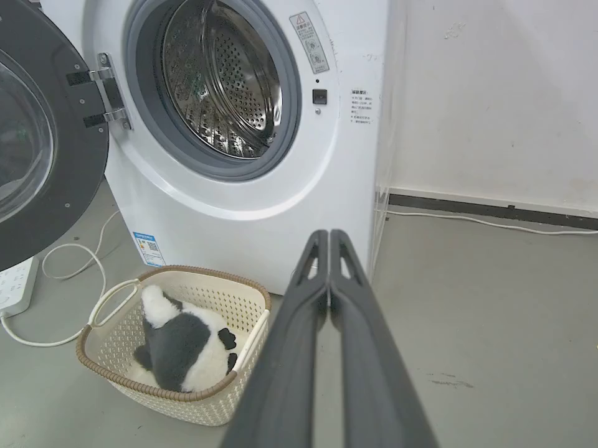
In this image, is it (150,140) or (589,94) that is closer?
(150,140)

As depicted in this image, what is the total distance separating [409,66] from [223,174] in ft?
2.021

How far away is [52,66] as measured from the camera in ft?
1.648

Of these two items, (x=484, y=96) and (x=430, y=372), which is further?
(x=484, y=96)

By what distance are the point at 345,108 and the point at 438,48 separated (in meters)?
0.559

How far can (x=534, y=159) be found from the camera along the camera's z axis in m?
0.850

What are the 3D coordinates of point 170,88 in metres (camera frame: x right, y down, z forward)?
(-0.265, -0.282, 0.649)

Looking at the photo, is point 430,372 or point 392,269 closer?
point 430,372

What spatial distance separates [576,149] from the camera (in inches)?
31.23

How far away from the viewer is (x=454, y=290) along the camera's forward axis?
74.9cm

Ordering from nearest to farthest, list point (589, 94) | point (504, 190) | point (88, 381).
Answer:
point (88, 381) < point (589, 94) < point (504, 190)

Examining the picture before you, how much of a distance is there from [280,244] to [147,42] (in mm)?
443

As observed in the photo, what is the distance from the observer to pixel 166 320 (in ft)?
1.918

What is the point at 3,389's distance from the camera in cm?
62.2

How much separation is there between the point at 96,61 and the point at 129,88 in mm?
78

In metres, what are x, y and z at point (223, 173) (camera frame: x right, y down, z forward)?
(-0.148, -0.100, 0.614)

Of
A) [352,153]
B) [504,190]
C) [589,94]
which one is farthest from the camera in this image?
[504,190]

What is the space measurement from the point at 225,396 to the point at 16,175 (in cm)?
49.4

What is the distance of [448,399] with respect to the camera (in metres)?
0.537

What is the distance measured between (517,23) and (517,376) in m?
0.818

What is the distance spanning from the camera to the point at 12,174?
0.516 meters

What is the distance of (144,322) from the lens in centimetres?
61.2

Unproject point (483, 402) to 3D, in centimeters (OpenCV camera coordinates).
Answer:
(33.5, 32.6, 52.6)
